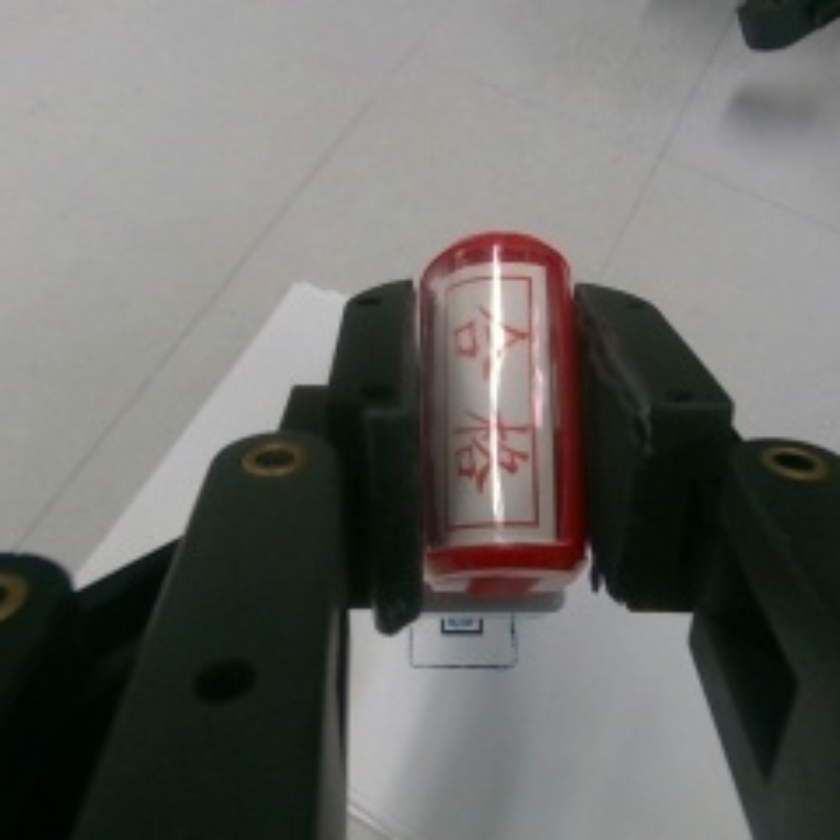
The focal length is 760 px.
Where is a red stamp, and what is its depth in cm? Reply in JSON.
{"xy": [502, 411], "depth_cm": 10.2}
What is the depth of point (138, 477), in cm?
18.5
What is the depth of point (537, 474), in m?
0.100
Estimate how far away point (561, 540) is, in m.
0.099
